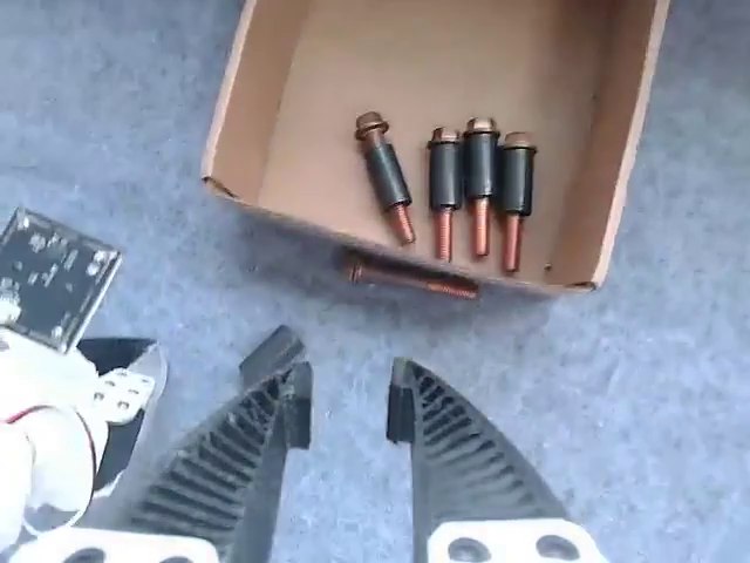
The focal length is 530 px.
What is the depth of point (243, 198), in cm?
28.6
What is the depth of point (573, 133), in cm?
29.5
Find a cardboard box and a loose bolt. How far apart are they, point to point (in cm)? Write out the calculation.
Cardboard box: at (340, 60), depth ≈ 31.3 cm
Loose bolt: at (411, 278), depth ≈ 29.5 cm
Difference across the image ≈ 13.4 cm
Depth difference = 31.3 - 29.5 = 1.8 cm
Total distance = √(difference across the image² + depth difference²) = √(13.4² + 1.8²) = 13.5 cm
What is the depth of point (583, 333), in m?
0.28
